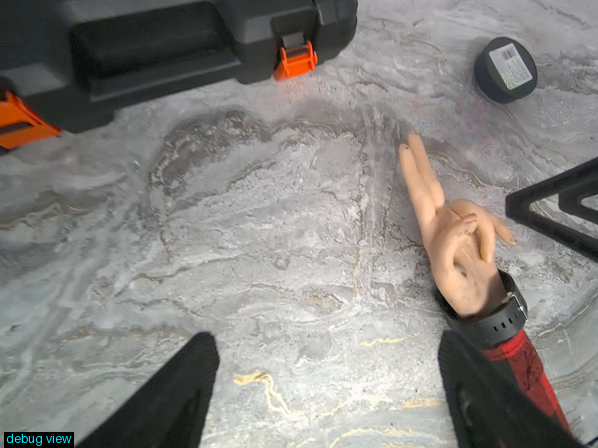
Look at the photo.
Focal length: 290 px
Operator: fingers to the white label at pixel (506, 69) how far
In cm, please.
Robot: 40.5 centimeters
